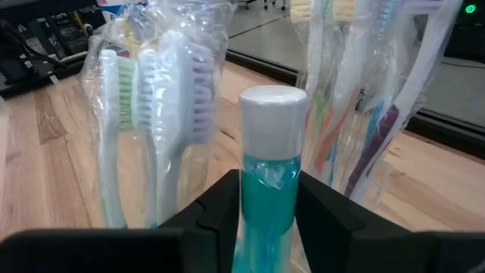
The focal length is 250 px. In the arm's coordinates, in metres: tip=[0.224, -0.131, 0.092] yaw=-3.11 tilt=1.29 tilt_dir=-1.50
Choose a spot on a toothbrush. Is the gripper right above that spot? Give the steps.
Toothbrush: pixel (392, 120)
Spot straight below the gripper: (266, 179)
Error right in the picture ≈ 0.057 m
Error up in the picture ≈ 0.014 m
Picture right, in the arm's axes = (cos(yaw), sin(yaw)) = (cos(-3.11), sin(-3.11)) = (-1.000, -0.032)
Picture up, in the arm's axes = (-sin(yaw), cos(yaw)) = (0.032, -1.000)
Move = error right · picture right + error up · picture up = 0.057 · (-1.000, -0.032) + 0.014 · (0.032, -1.000) = (-0.057, -0.016) m
Goal = tip + move = (0.224, -0.131) + (-0.057, -0.016) = (0.167, -0.147) m
Length of the move = √((-0.057)² + (-0.016)²) = 0.059 m
Lined up (within 0.02 m)? 0.059 ≥ 0.02, so no
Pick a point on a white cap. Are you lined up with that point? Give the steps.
White cap: pixel (273, 103)
Spot straight below the gripper: (266, 179)
Error right in the picture ≈ 0.005 m
Error up in the picture ≈ -0.010 m, ignoring height (the point only appears above the landing spot because of the viewpoint)
Picture right, in the arm's axes = (cos(yaw), sin(yaw)) = (cos(-3.11), sin(-3.11)) = (-1.000, -0.032)
Picture up, in the arm's axes = (-sin(yaw), cos(yaw)) = (0.032, -1.000)
Move = error right · picture right + error up · picture up = 0.005 · (-1.000, -0.032) + (-0.010) · (0.032, -1.000) = (-0.005, 0.010) m
Goal = tip + move = (0.224, -0.131) + (-0.005, 0.010) = (0.219, -0.121) m
Length of the move = √((-0.005)² + 0.010²) = 0.011 m
Lined up (within 0.02 m)? 0.011 < 0.02, so yes
